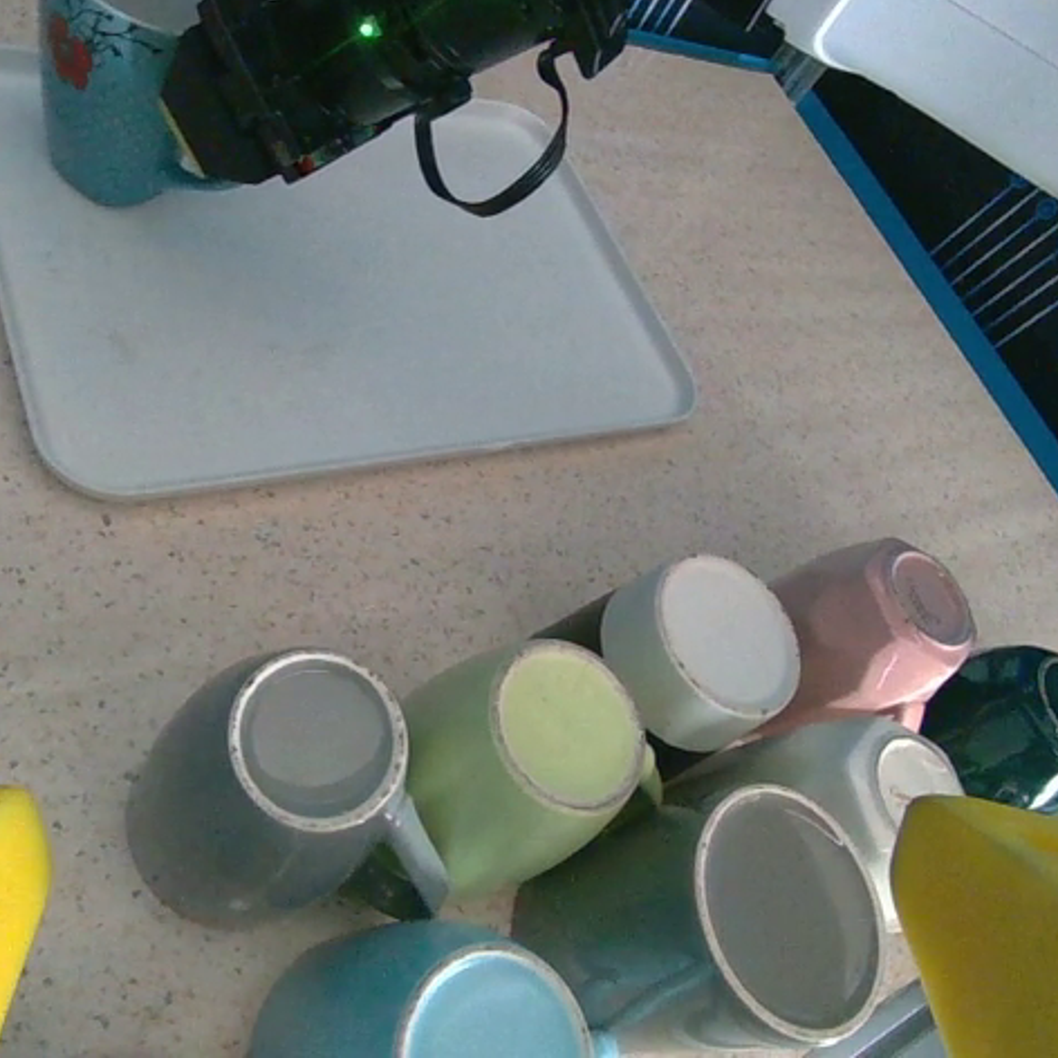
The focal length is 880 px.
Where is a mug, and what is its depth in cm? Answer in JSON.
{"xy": [267, 787], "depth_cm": 23.2}
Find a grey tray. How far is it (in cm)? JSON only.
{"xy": [328, 323], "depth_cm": 45.4}
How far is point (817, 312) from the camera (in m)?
0.672
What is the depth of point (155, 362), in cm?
39.9
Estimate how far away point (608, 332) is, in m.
0.547
